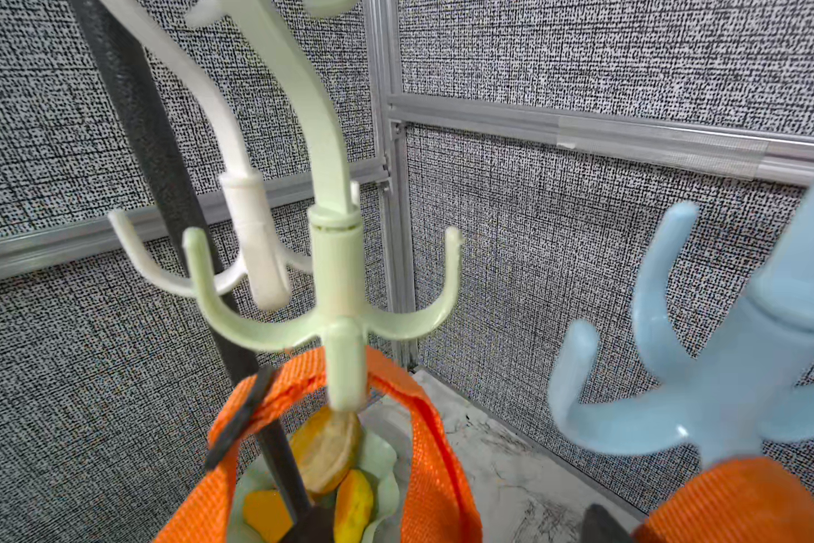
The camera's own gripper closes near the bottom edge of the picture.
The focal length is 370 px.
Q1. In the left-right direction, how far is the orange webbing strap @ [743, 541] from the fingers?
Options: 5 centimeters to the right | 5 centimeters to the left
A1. 5 centimeters to the right

